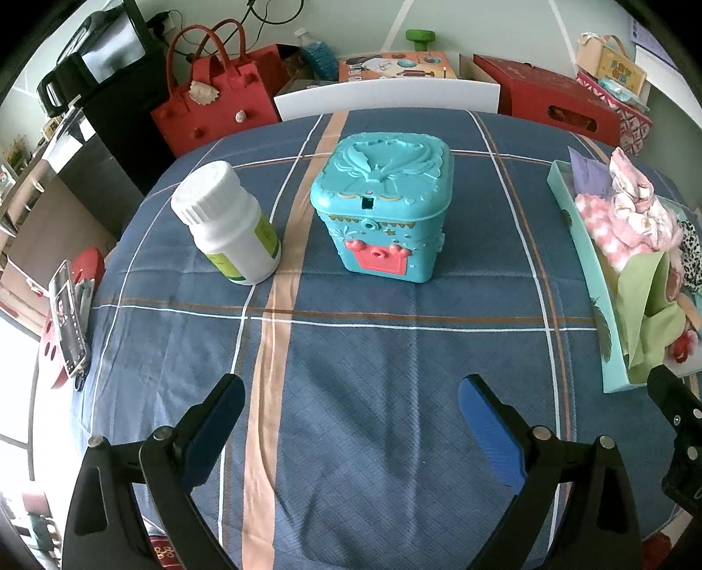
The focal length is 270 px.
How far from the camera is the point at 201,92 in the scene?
0.350 m

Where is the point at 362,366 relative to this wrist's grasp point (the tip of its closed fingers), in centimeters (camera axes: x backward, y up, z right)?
(-4.3, -0.8, 0.9)

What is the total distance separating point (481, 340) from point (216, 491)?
0.722ft

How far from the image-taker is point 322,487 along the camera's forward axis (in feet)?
0.459

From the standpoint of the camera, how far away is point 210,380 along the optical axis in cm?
18.7

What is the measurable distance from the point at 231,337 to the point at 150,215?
0.953 ft

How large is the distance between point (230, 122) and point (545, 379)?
0.627 meters

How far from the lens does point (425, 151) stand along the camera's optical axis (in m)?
0.138

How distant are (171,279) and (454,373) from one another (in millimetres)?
282

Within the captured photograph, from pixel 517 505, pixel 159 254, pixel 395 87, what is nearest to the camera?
pixel 517 505

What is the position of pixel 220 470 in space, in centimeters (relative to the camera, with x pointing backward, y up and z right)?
(-15.3, -12.3, -9.5)

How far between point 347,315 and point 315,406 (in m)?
0.067

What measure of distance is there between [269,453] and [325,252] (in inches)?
6.37

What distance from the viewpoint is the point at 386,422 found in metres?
0.154

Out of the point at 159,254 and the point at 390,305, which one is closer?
the point at 390,305

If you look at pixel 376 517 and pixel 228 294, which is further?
pixel 228 294

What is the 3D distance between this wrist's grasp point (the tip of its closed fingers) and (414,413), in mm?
57

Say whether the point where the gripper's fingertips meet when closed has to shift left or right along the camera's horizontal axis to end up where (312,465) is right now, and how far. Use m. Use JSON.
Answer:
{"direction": "left", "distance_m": 0.024}

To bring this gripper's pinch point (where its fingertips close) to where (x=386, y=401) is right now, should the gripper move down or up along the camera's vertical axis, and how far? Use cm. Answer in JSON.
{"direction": "down", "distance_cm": 2.8}

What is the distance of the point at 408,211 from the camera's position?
0.124 m

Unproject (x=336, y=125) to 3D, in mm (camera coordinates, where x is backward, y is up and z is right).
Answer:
(-329, 255, -19)

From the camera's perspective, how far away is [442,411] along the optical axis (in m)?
0.150

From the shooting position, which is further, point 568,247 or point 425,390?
point 568,247

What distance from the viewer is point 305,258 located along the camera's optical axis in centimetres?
22.5

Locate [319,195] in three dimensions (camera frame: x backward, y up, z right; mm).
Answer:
(-141, 59, -17)

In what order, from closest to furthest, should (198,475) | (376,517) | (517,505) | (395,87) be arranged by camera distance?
(517,505) → (198,475) → (376,517) → (395,87)

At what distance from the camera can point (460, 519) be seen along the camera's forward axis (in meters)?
0.113
